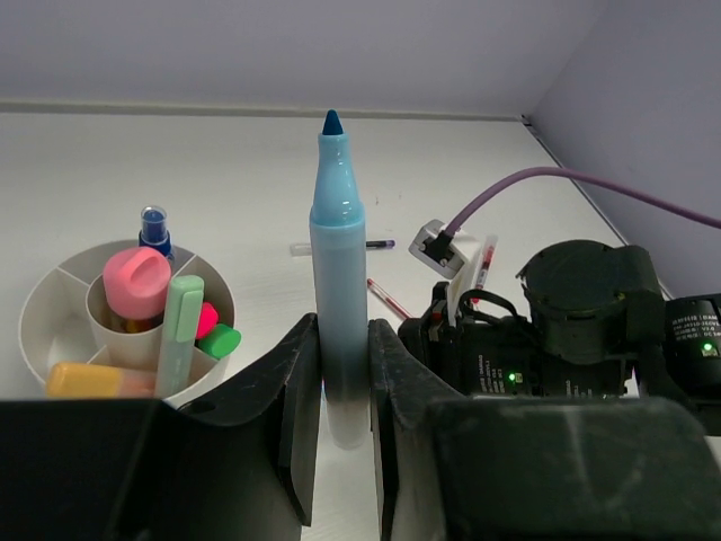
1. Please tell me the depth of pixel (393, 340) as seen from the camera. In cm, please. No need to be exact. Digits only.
12
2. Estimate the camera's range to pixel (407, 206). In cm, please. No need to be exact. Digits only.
65
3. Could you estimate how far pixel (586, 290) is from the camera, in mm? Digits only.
246
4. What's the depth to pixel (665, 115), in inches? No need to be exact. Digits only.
30
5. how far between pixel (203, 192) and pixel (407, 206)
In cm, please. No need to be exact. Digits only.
29
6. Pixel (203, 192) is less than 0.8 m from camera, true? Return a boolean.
true
